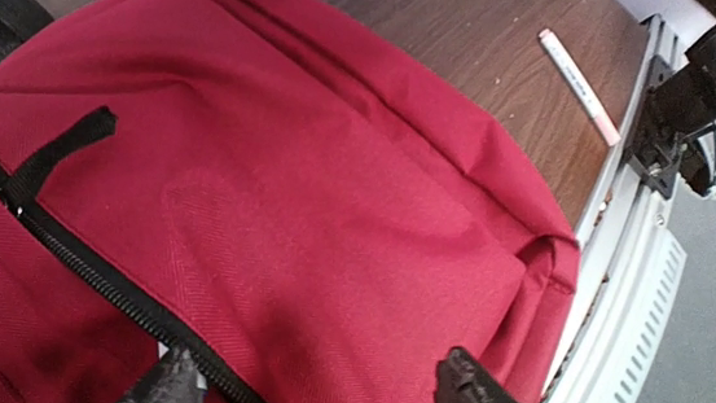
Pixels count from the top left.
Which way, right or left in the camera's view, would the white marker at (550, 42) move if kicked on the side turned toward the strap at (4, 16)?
right
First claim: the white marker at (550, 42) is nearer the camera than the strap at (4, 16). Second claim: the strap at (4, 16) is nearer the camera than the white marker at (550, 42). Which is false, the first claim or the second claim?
the first claim
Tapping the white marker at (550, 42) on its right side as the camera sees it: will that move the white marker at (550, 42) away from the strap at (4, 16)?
no
